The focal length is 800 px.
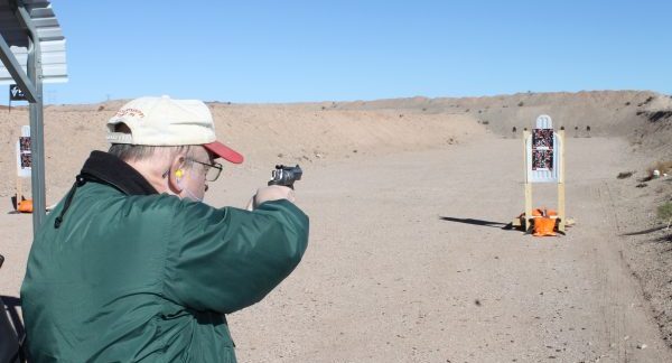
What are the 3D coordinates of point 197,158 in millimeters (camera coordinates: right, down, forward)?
(-394, -65, 2281)

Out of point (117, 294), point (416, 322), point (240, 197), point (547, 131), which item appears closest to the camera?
point (117, 294)

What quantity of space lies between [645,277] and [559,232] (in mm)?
3603

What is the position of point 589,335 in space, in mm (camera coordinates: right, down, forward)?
(2019, 1226, 6367)

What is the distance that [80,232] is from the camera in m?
2.03

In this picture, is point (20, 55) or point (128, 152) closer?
point (128, 152)

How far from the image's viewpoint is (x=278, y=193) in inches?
91.0

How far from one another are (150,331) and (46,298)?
0.31 metres

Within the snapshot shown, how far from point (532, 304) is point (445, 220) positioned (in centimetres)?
660

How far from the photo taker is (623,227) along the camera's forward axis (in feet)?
41.0

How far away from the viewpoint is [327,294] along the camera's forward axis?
8266 millimetres

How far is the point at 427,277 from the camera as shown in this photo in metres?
8.94

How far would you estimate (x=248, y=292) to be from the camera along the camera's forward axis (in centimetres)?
207

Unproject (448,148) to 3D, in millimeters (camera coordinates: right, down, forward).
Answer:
(6757, -1983, 48031)

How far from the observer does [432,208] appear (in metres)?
16.0

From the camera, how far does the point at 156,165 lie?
2.24 m

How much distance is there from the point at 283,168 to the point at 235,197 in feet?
52.8

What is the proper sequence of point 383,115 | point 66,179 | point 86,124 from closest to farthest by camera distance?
1. point 66,179
2. point 86,124
3. point 383,115

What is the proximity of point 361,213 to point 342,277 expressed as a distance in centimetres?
634

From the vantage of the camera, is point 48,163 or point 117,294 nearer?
point 117,294

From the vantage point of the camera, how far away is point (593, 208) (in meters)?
15.4

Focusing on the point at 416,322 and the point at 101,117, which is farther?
the point at 101,117

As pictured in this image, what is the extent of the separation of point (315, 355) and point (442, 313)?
1.64m
